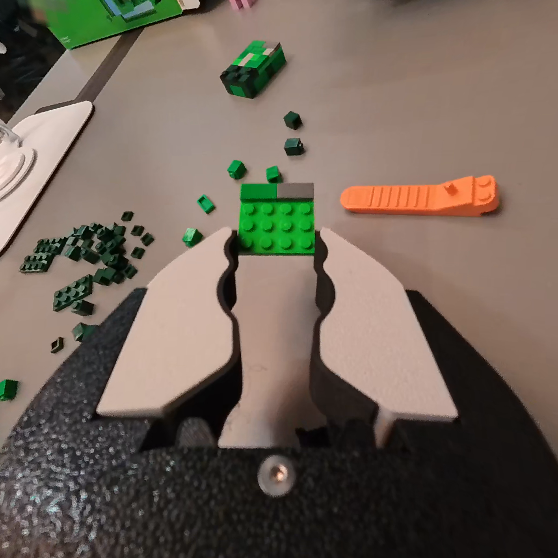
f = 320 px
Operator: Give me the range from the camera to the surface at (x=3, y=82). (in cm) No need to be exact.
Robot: 225 cm.
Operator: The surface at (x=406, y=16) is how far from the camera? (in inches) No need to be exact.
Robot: 9 in from the camera.
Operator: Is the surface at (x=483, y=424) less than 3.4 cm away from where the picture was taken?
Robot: no
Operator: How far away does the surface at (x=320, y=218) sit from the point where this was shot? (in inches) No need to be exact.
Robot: It's roughly 7 in from the lens.
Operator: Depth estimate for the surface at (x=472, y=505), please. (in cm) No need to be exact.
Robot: The surface at (x=472, y=505) sits about 5 cm away.
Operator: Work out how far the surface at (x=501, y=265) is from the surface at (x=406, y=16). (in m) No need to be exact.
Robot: That's roughly 0.22 m.
